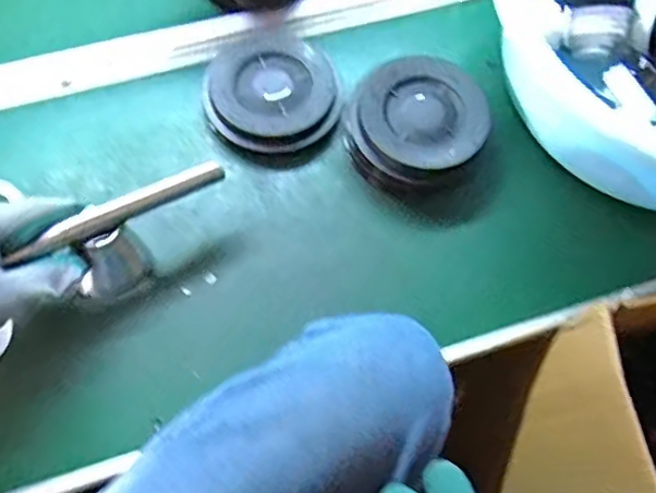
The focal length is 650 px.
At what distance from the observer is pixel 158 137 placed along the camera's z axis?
1.852ft

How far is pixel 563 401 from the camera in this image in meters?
0.504

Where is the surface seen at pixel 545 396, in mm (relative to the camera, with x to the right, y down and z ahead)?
(174, 120, 522)

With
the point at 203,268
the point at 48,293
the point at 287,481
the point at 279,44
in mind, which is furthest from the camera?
the point at 279,44

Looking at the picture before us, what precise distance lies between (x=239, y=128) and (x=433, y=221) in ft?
0.620

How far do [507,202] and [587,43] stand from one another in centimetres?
16.6

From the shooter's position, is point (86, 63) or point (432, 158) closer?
point (432, 158)

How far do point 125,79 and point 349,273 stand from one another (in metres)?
0.274

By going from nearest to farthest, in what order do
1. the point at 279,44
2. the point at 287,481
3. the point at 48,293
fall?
the point at 287,481 → the point at 48,293 → the point at 279,44

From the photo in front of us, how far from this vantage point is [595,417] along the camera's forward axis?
0.481m

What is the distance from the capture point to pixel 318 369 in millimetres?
378

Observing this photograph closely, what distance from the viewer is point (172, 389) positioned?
517 millimetres

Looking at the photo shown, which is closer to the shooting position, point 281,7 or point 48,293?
point 48,293

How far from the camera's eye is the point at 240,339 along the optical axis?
530 millimetres

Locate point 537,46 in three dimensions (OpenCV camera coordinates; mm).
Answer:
(175, -167, 545)

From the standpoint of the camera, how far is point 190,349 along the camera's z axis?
52.2cm

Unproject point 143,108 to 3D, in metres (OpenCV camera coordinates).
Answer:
(-0.163, -0.122, 0.576)

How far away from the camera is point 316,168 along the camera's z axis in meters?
0.573

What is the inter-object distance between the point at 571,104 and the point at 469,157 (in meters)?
0.097

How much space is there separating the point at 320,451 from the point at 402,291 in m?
0.223

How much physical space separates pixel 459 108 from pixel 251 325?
0.253 meters

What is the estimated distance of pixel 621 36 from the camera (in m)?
0.599
